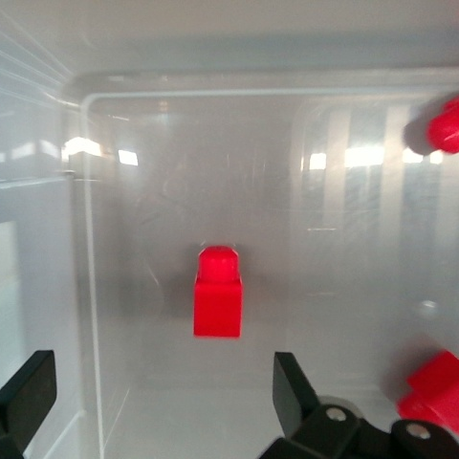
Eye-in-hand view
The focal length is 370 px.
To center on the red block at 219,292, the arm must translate right.
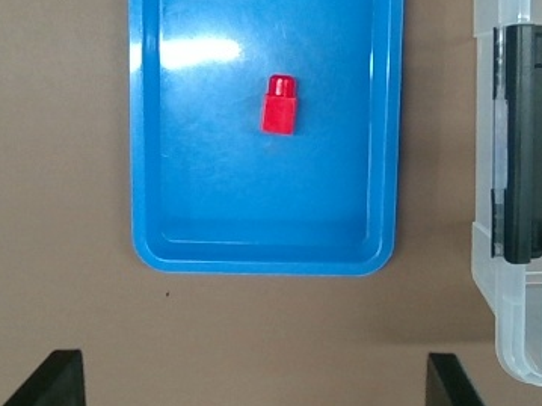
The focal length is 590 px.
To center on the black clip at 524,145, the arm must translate right.
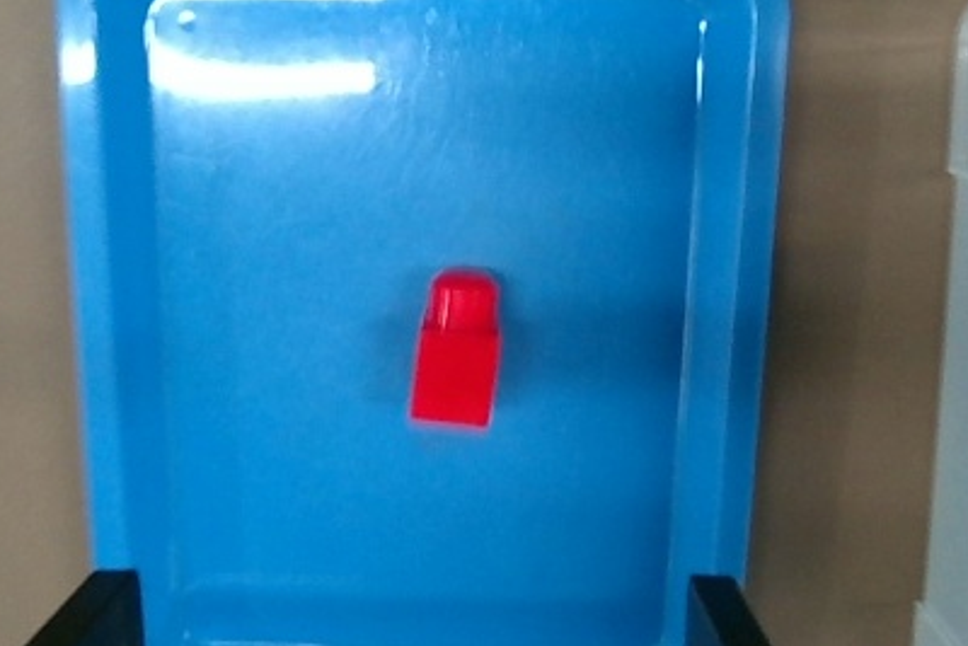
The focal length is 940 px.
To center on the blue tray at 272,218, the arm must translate left.
